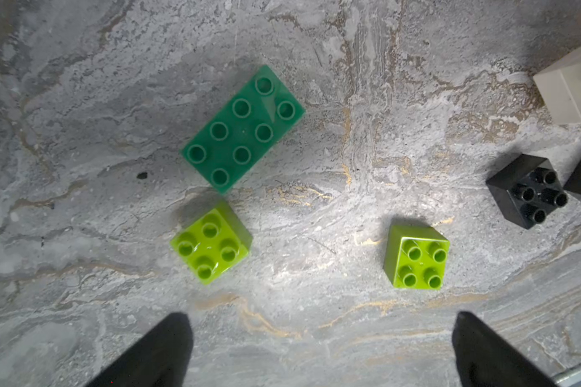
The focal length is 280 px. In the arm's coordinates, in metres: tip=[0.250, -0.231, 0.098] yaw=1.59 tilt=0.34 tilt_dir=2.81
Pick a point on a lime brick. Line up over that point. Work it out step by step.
Lime brick: at (211, 245)
Where the gripper would land: (306, 233)
Error right in the picture: about -0.053 m
Error up in the picture: about 0.003 m
Picture right, in the arm's axes = (cos(yaw), sin(yaw)) = (cos(1.59), sin(1.59)) = (-0.019, 1.000)
Picture up, in the arm's axes = (-sin(yaw), cos(yaw)) = (-1.000, -0.019)
Move = error right * picture right + error up * picture up = -0.053 * (-0.019, 1.000) + 0.003 * (-1.000, -0.019) = (-0.002, -0.053) m
New position = tip + move = (0.250, -0.231) + (-0.002, -0.053) = (0.248, -0.284) m
Distance to move = sqrt((-0.002)^2 + (-0.053)^2) = 0.053 m
Lined up to begin with (within 0.02 m)? 0.053 >= 0.02, so no
